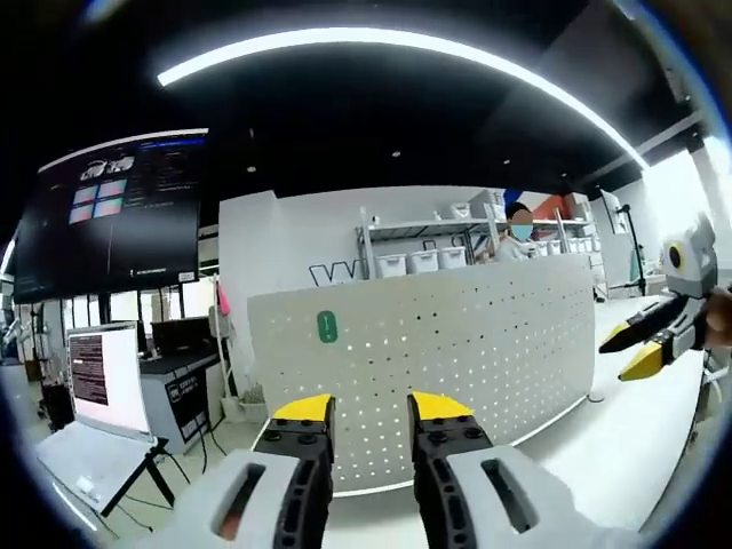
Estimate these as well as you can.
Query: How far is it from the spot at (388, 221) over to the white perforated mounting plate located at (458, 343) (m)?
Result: around 2.830 metres
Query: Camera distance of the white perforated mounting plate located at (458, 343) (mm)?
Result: around 345 millimetres
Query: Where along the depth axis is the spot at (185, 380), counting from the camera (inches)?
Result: around 59.3 inches
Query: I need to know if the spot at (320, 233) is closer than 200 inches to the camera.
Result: yes
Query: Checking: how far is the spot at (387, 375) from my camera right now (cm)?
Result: around 33.0 centimetres
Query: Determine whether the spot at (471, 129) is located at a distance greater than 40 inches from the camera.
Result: yes
